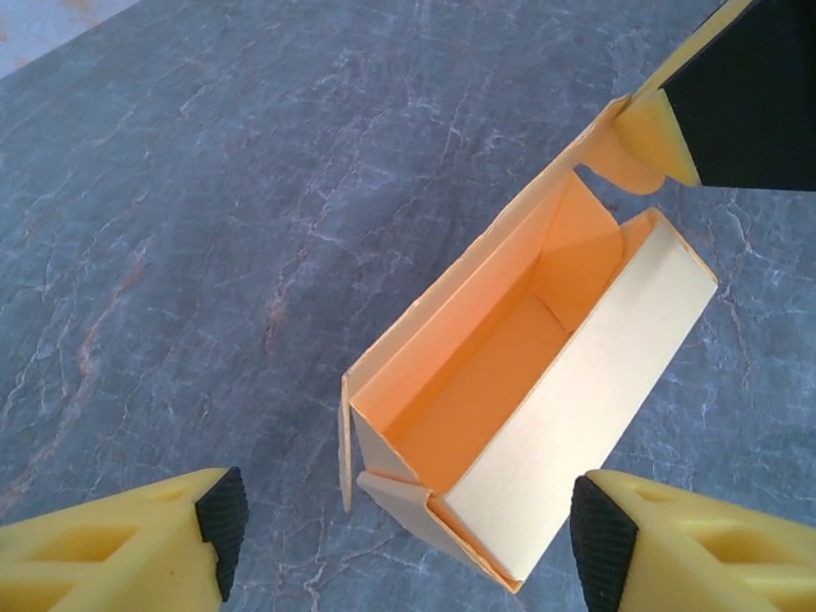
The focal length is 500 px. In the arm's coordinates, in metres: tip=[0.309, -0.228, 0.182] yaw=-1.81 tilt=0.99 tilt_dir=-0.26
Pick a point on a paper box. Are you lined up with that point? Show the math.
Paper box: at (523, 408)
Where the gripper would land if it went straight down: (401, 561)
Error right in the picture ~ 0.038 m
Error up in the picture ~ 0.037 m
Picture right, in the arm's axes = (cos(yaw), sin(yaw)) = (cos(-1.81), sin(-1.81)) = (-0.237, -0.972)
Picture up, in the arm's axes = (-sin(yaw), cos(yaw)) = (0.972, -0.237)
Move = error right * picture right + error up * picture up = 0.038 * (-0.237, -0.972) + 0.037 * (0.972, -0.237) = (0.027, -0.046) m
New position = tip + move = (0.309, -0.228) + (0.027, -0.046) = (0.336, -0.274) m
Distance to move = sqrt(0.027**2 + (-0.046)**2) = 0.053 m
Lined up (within 0.02 m)? 0.053 >= 0.02, so no
